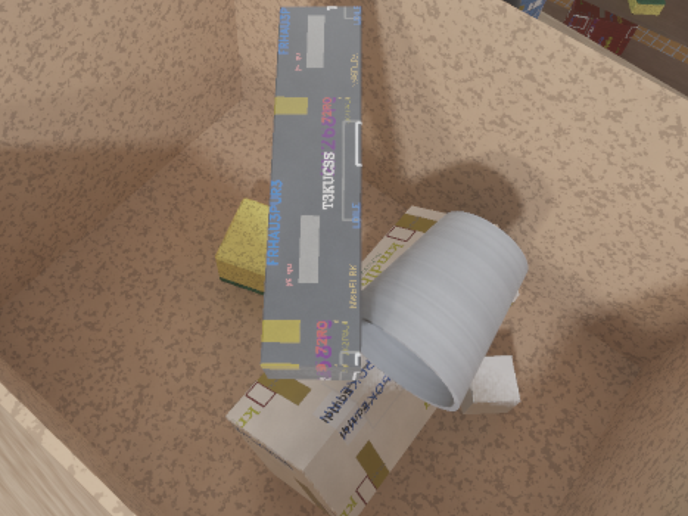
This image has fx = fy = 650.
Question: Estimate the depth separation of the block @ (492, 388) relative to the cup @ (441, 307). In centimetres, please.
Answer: I'd say 12.7 cm.

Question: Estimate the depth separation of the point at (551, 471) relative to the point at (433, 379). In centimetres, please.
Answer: I'd say 8.7 cm.

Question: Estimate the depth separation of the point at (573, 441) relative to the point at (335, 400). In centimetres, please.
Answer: I'd say 9.0 cm.

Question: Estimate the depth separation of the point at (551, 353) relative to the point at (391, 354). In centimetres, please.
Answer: I'd say 11.5 cm.

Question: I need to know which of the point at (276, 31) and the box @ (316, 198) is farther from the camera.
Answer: I think the point at (276, 31).

